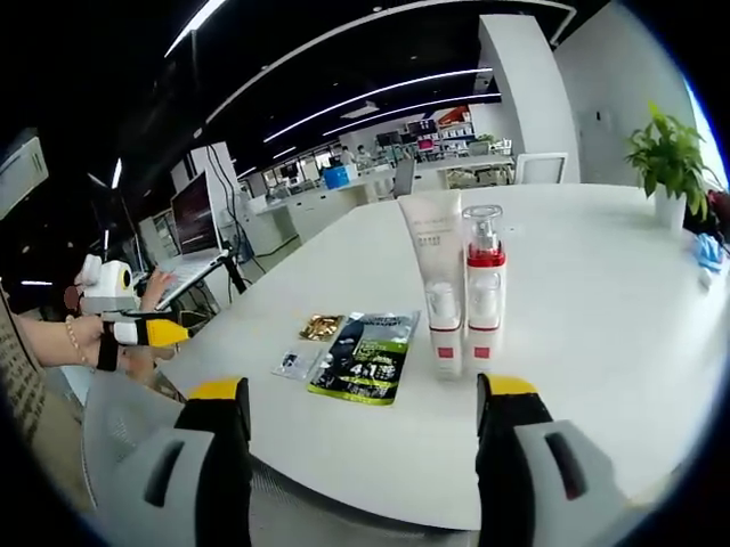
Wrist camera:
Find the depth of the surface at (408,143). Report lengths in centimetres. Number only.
476.8
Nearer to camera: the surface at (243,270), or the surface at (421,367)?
surface at (421,367)
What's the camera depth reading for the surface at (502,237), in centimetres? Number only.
48.8
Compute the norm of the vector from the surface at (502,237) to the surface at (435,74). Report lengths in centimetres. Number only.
473.1
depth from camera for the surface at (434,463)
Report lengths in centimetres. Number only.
15.5
